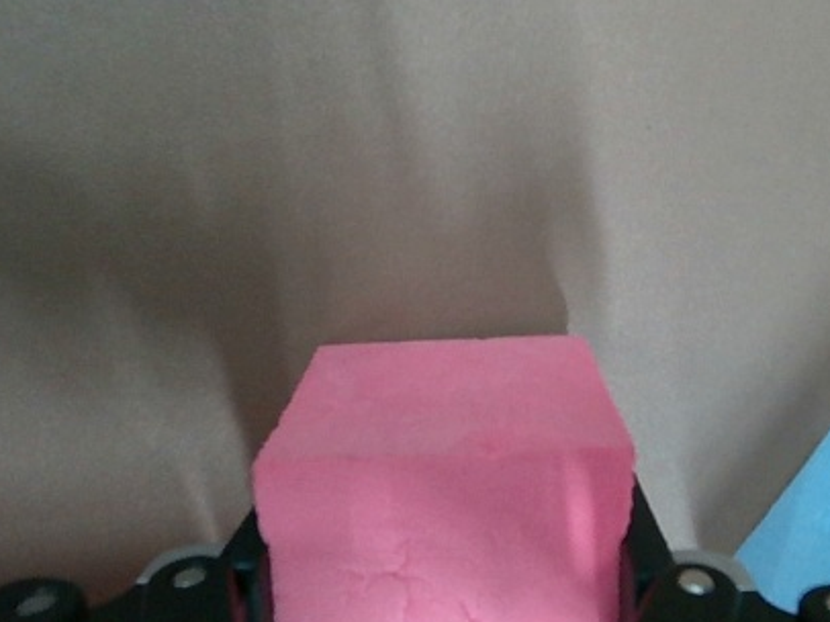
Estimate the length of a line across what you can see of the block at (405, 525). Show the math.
Physical size: about 5.7 cm
Opposite edges: (260, 525), (626, 525)
Size in pixels = 626 - 260 = 366 px
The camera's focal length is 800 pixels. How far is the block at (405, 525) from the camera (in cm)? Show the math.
Distance from the camera = focal length * physical size / size in pixels = 800 * 5.7 / 366 = 12.5 cm
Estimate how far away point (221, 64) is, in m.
0.160
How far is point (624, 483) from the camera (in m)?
0.125
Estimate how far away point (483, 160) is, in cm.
17.4
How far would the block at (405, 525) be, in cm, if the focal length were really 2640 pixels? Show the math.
Distance from the camera = focal length * physical size / size in pixels = 2640 * 5.7 / 366 = 41.1 cm
